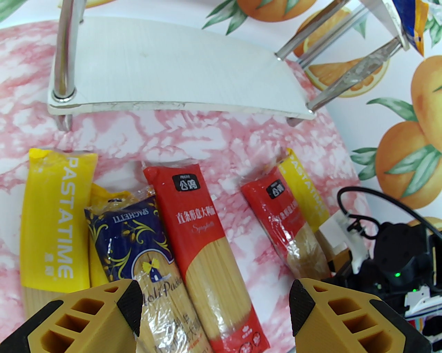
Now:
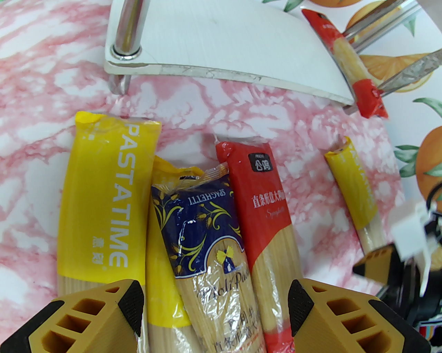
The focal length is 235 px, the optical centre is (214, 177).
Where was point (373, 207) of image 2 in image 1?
[323, 213]
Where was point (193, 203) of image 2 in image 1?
[117, 222]
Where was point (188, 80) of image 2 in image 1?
[124, 112]
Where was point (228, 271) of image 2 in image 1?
[156, 280]
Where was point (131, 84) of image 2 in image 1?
[74, 121]
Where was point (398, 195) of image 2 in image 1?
[358, 198]
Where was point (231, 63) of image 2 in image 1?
[155, 95]
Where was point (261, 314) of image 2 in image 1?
[202, 321]
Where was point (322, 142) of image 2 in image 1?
[261, 157]
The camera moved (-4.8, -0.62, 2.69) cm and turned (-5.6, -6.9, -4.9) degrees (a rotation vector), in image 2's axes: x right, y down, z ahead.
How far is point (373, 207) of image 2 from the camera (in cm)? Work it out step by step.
Match in image 1: (323, 213)
Lens distortion: too large to triangulate
Depth by eye ≈ 34.9 cm
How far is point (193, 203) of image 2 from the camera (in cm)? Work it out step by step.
Match in image 1: (117, 222)
Lens distortion: too large to triangulate
Depth by eye ≈ 17.6 cm
